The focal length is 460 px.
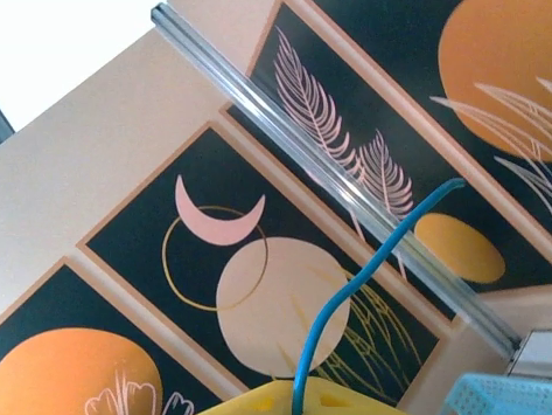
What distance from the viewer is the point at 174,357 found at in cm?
75.7

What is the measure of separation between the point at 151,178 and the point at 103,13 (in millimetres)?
517

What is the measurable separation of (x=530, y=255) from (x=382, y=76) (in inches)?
14.39

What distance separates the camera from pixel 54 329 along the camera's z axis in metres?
0.716

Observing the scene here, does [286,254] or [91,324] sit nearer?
[91,324]

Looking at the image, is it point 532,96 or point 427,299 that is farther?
point 427,299

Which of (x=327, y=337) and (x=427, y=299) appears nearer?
(x=327, y=337)

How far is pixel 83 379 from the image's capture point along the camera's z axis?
0.710 meters

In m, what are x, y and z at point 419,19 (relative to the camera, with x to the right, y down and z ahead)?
(0.169, -0.220, 0.549)

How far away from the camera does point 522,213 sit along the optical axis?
0.660m

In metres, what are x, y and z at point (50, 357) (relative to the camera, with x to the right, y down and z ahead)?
(-0.349, 0.232, 0.705)

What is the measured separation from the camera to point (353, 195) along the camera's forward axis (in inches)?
35.23

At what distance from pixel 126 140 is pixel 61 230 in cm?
19.0

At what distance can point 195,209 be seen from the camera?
0.828 meters

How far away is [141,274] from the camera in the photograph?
2.543 feet

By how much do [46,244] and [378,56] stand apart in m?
0.583

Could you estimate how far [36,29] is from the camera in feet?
4.893

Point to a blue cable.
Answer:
(362, 282)
